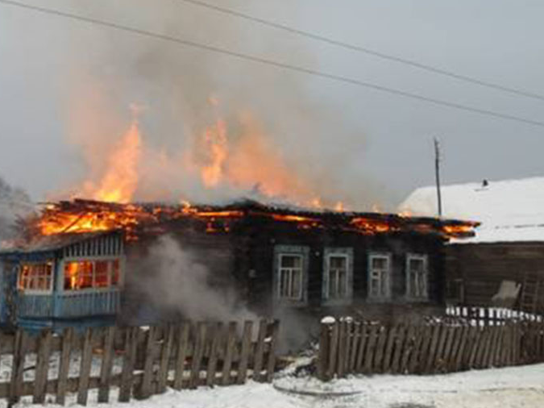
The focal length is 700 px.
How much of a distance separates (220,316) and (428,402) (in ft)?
24.6

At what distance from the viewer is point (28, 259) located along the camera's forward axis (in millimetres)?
16934

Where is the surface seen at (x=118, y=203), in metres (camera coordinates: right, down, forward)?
(-3.56, 0.00, 16.03)

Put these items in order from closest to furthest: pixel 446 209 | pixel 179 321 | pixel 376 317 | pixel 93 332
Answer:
pixel 93 332 → pixel 179 321 → pixel 376 317 → pixel 446 209

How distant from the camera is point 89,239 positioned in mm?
16459

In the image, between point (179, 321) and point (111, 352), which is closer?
point (111, 352)

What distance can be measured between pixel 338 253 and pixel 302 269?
143cm

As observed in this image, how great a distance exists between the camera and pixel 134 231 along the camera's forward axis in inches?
666

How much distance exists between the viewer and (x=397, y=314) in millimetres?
20702

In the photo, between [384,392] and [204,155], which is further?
[204,155]

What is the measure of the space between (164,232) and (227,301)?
2282mm

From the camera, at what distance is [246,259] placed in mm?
17214

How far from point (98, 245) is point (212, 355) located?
746 cm

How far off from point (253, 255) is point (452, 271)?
2152 centimetres

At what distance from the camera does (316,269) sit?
1888 cm

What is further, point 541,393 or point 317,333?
point 317,333

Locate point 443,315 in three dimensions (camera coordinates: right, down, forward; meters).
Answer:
(4.99, 3.27, 21.39)

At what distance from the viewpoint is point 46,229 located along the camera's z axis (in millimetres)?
18866

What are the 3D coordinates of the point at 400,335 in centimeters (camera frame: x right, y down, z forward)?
(218, 224, 1239)

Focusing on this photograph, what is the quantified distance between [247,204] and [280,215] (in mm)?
1339

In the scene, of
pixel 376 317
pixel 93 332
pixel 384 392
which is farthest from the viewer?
pixel 376 317

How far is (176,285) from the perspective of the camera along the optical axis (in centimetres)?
1701

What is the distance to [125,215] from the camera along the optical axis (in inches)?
641
